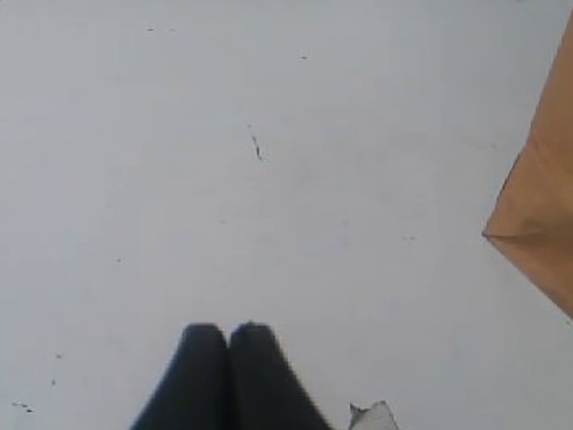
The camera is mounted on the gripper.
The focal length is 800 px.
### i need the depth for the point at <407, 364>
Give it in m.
About 0.354 m.

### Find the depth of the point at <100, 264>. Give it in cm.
About 39.3 cm.

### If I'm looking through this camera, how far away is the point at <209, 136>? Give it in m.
About 0.502 m.

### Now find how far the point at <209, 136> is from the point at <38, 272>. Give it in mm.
About 159 mm.

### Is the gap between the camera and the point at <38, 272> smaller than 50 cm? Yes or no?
Yes.

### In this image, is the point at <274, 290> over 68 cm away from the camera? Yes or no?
No.

